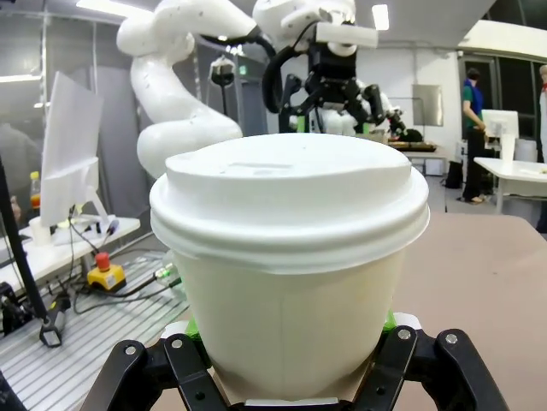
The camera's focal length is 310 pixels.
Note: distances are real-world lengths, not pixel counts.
How far from pixel (96, 122) is pixel (86, 392)?
Answer:
96.7 centimeters
Compute the depth of pixel (439, 175) in camera coordinates.
Answer:
504.5 centimeters
Which is further off, pixel (520, 288) or pixel (96, 122)?
Answer:
pixel (96, 122)
